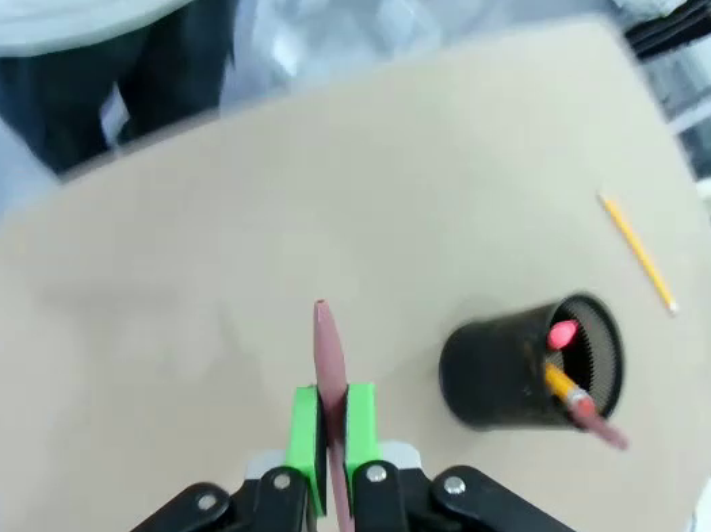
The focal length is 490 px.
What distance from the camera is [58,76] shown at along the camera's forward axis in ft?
1.447

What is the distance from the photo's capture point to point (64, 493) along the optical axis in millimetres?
218

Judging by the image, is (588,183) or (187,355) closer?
(187,355)

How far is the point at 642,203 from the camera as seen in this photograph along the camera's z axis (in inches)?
20.34

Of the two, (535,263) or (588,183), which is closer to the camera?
(535,263)

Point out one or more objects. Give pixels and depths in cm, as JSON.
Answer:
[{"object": "orange-yellow pencil", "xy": [568, 390], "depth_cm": 23.4}]

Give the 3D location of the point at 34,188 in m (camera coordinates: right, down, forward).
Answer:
(-0.838, -0.213, 1.088)

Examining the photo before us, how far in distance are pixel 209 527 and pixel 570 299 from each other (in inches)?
9.55

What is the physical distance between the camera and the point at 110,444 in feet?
0.779

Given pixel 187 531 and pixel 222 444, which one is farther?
pixel 222 444

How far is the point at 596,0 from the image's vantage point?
8.435 feet

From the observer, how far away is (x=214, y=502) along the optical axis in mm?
105

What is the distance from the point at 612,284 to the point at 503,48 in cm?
26.7

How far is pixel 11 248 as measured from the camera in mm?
237

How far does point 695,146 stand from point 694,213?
8.433 ft

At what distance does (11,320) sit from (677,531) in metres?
0.674

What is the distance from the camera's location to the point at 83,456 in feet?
0.751

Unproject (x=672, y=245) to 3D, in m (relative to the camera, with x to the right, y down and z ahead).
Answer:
(0.400, -0.029, 0.531)
